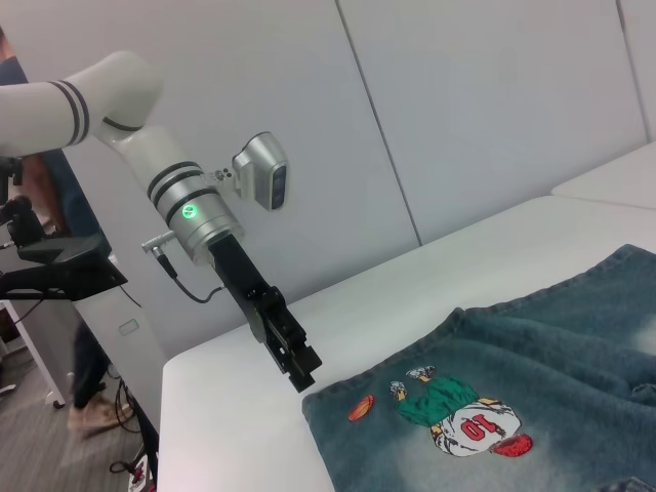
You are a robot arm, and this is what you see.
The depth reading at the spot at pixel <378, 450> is 17.7 inches.
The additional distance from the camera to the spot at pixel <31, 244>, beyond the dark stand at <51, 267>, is 13.2 inches.
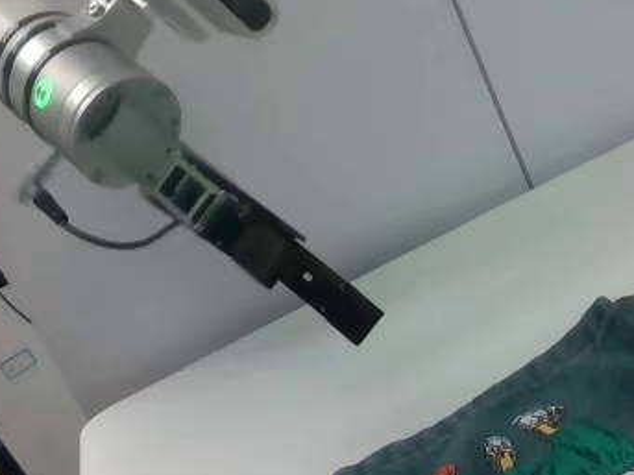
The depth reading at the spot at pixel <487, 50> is 34.7 inches.
